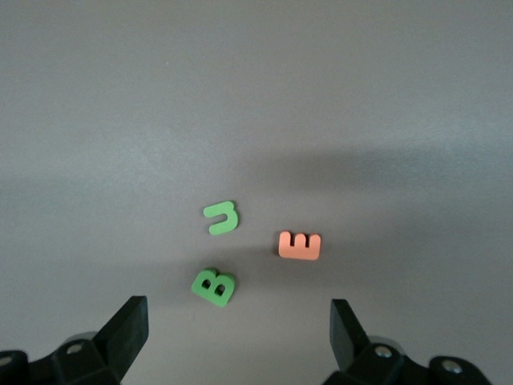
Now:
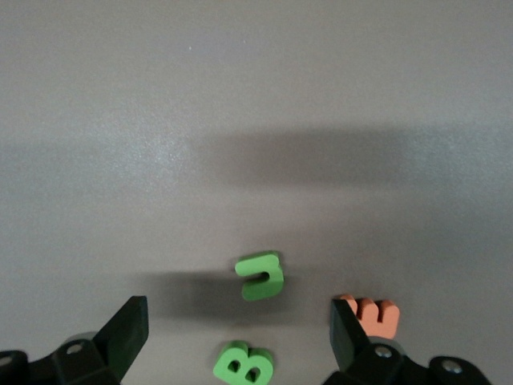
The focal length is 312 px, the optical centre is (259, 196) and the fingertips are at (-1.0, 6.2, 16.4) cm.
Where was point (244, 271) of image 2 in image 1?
[210, 214]
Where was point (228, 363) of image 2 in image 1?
[201, 282]
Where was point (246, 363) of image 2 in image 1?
[214, 282]
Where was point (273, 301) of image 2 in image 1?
[231, 235]
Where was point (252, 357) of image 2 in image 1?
[219, 276]
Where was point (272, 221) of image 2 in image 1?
[228, 178]
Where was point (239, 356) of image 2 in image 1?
[209, 276]
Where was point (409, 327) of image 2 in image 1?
[331, 252]
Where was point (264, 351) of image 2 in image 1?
[227, 274]
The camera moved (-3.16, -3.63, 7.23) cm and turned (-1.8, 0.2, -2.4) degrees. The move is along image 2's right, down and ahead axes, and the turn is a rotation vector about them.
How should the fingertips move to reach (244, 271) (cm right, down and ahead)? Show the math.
Same point in image 1: (210, 214)
Lens distortion: small
Corrected for the turn = (210, 214) rotated by (1.8, -0.2, 2.4) degrees = (208, 202)
Parallax in y = 202 - 271 = -69 px
Pixels from centre = 202 - 196 = 6 px
Depth = (focal length × move down - pixels from centre × move ahead) / parallax = (312 × (-3.63) - 6 × 7.23) / (-69) = (-1132.56 - 43.38) / (-69) = -1175.94 / (-69) = 17.0 cm
Right of the camera = (x - centre x) × depth / focal length = (244 - 259) × 17.0 / 312 = -0.8 cm
Down from the camera = (y - centre y) × depth / focal length = (271 - 196) × 17.0 / 312 = 4.1 cm
Offset = (right, down, depth) - fingertips = (-0.8, 4.1, 17.0) - (-1.0, 6.2, 16.4) = (0.2, -2.1, 0.6) cm
Between the fingers? no
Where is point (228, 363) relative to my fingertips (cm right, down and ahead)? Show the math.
Same point in image 1: (201, 282)
Lens distortion: small
Corrected for the turn = (201, 282) rotated by (1.8, -0.2, 2.4) degrees = (197, 269)
Parallax in y = 269 - 363 = -94 px
Pixels from centre = 269 - 196 = 73 px
Depth = (focal length × move down - pixels from centre × move ahead) / parallax = (312 × (-3.63) - 73 × 7.23) / (-94) = (-1132.56 - 527.79) / (-94) = -1660.35 / (-94) = 17.7 cm
Right of the camera = (x - centre x) × depth / focal length = (228 - 259) × 17.7 / 312 = -1.8 cm
Down from the camera = (y - centre y) × depth / focal length = (363 - 196) × 17.7 / 312 = 9.5 cm
Offset = (right, down, depth) - fingertips = (-1.8, 9.5, 17.7) - (-1.0, 6.2, 16.4) = (-0.8, 3.3, 1.3) cm
Between the fingers? no
